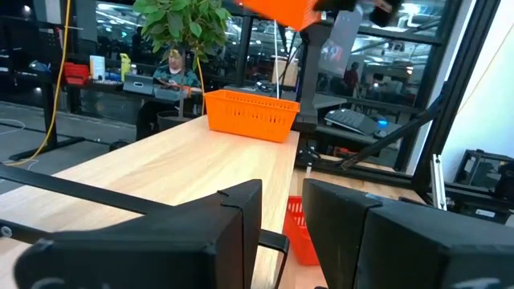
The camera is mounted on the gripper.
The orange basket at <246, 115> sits 32.1 centimetres from the gripper's fingertips.
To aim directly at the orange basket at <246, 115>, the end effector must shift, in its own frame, down.
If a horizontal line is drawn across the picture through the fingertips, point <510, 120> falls above it.
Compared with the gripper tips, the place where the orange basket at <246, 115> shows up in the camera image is higher.
